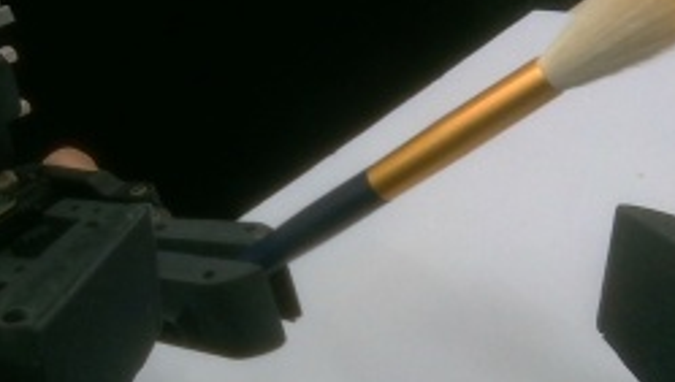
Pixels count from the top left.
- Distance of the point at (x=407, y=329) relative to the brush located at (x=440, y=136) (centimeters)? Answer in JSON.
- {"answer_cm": 23.4}
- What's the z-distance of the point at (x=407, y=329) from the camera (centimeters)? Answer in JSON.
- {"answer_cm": 31.9}
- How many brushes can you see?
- I can see one brush.
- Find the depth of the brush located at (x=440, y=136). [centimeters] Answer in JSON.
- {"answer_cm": 10.2}
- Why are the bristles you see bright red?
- They aren't red; they're pale cream.
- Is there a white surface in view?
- Yes, there is a white surface in view.
